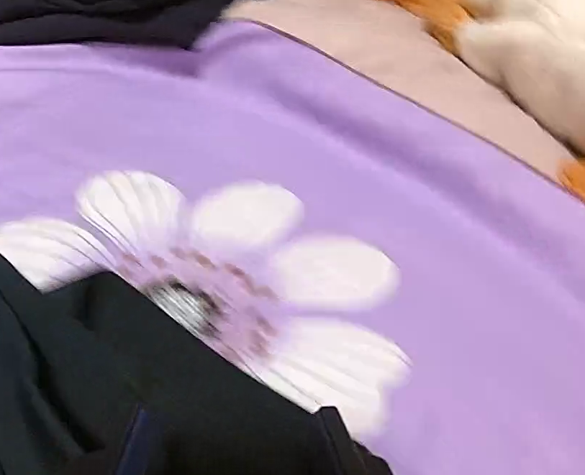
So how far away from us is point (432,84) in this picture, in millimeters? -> About 426 millimeters.
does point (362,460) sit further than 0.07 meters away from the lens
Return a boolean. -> true
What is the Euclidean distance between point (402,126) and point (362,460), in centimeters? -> About 32.1 centimeters apart.
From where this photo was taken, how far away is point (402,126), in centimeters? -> 36.2 centimeters from the camera.
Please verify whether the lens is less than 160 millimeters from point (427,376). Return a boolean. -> false
